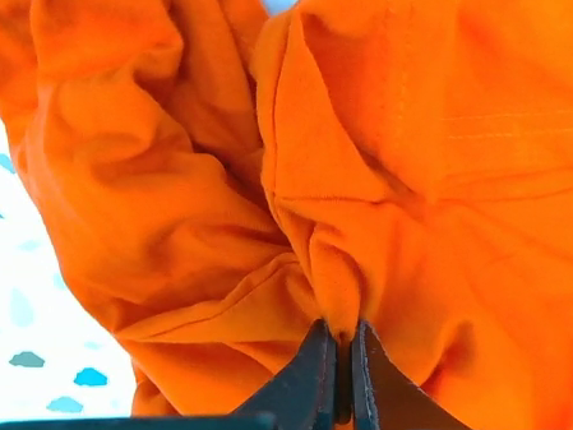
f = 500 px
the cloth at [483, 157] lateral side relative to the gripper - right
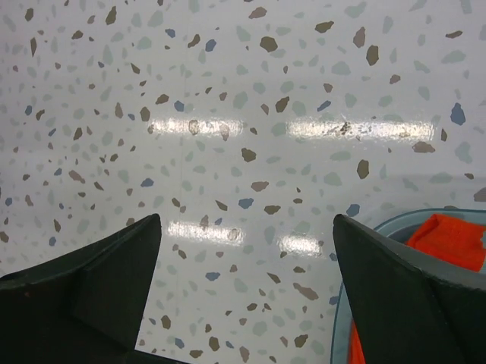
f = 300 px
the cloth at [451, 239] lateral side relative to the gripper - right
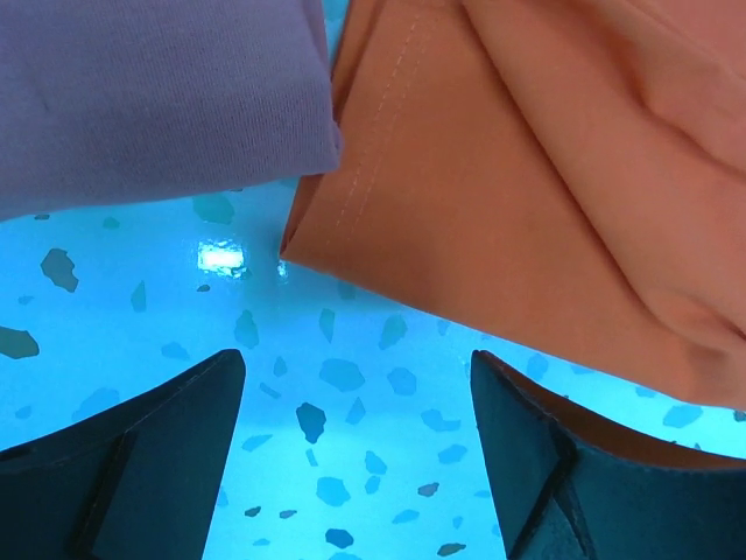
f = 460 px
the cloth at [537, 187] lateral side relative to the gripper - right
